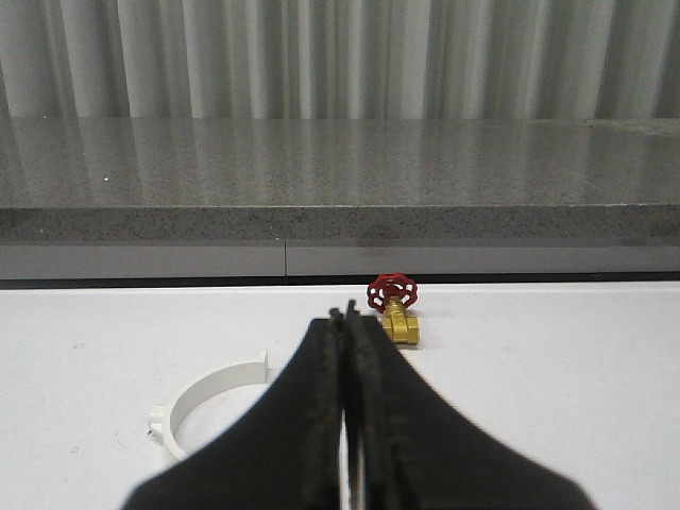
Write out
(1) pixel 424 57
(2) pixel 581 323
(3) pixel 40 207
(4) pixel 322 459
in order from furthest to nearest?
1. (1) pixel 424 57
2. (3) pixel 40 207
3. (2) pixel 581 323
4. (4) pixel 322 459

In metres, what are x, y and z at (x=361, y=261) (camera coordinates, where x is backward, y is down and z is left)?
(-0.612, 0.036, -0.025)

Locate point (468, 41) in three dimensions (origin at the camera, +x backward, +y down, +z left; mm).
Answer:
(-1085, -392, -263)

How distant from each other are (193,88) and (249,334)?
2.502 ft

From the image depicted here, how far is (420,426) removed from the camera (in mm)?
74

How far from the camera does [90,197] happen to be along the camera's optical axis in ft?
1.991

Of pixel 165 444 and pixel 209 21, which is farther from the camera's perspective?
pixel 209 21

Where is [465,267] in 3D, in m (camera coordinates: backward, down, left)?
(-0.616, 0.042, -0.148)

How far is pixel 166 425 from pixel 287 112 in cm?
87.1

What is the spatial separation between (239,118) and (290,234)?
0.649 metres

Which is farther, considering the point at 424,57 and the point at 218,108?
the point at 218,108

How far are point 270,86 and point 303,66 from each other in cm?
8.1

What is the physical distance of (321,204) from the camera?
23.01 inches

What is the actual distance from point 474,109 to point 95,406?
947 millimetres

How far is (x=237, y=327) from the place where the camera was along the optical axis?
1.719 ft

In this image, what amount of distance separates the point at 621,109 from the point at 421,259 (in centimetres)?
80.6

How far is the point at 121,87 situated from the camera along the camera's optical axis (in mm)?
1160

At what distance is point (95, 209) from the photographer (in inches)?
22.52

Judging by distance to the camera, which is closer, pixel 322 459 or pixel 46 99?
pixel 322 459

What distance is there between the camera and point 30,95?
1.139 m

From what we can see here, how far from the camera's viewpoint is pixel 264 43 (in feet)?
3.487

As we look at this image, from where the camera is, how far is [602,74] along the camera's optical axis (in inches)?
43.48

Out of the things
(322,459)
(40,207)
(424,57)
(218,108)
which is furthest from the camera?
(218,108)
